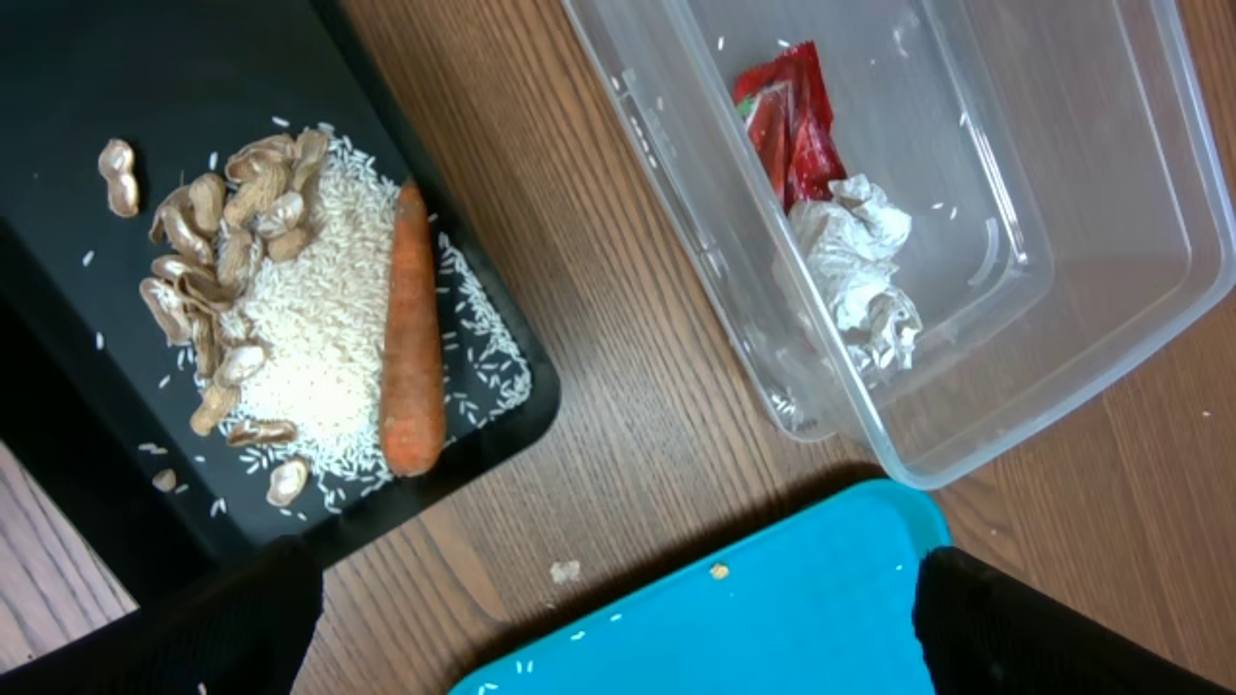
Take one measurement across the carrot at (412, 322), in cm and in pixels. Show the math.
Actual size ≈ 12.4 cm
Edges: (412, 186), (412, 473)
Size in the image = 473 − 186 = 287 px
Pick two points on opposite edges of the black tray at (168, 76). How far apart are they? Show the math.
Actual size ≈ 18.4 cm
Edges: (12, 377), (415, 137)
Size in the image = √((415 − 12)² + (377 − 137)²) = 469 px
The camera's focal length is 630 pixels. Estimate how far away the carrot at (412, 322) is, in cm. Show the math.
Depth = focal length × actual size ÷ size in the image = 630 × 12.4 ÷ 287 = 27.2 cm
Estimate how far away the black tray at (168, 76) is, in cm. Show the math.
Depth = focal length × actual size ÷ size in the image = 630 × 18.4 ÷ 469 = 24.7 cm
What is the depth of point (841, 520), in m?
0.352
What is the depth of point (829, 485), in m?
0.351
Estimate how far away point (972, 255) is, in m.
0.348
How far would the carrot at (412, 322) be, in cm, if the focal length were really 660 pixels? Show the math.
Depth = focal length × actual size ÷ size in the image = 660 × 12.4 ÷ 287 = 28.5 cm
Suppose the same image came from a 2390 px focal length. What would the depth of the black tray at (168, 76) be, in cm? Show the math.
Depth = focal length × actual size ÷ size in the image = 2390 × 18.4 ÷ 469 = 93.8 cm
